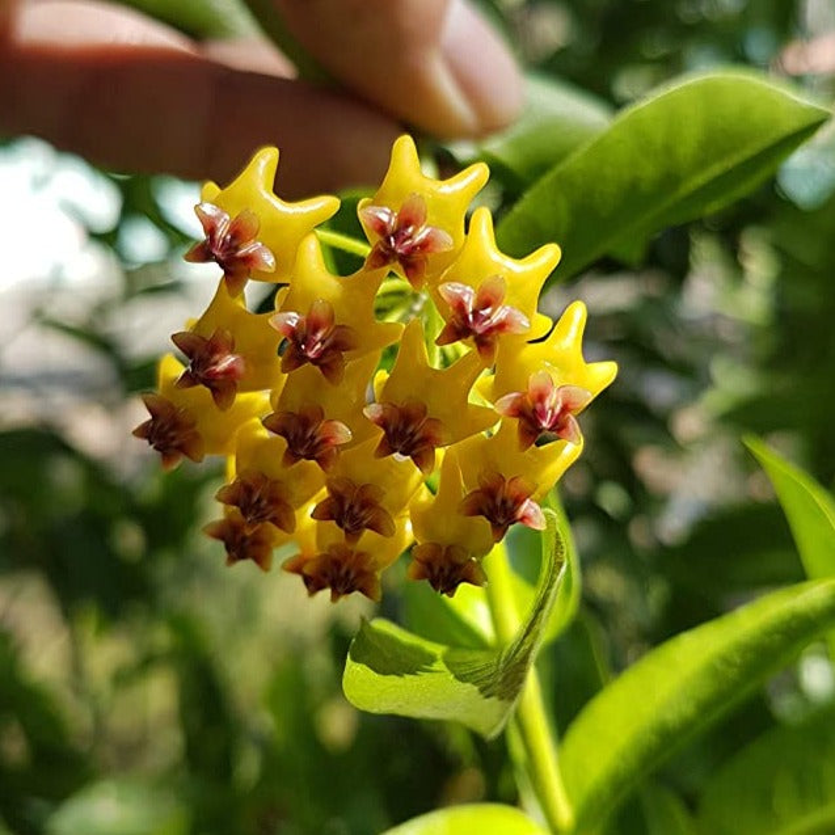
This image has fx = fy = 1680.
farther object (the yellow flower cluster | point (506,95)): Point (506,95).
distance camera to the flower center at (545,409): 20.8 centimetres.
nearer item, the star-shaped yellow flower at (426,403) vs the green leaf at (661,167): The star-shaped yellow flower.
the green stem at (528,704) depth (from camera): 25.4 centimetres.
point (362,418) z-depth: 21.7 centimetres.
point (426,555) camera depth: 21.6 centimetres.
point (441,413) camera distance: 21.1 centimetres.
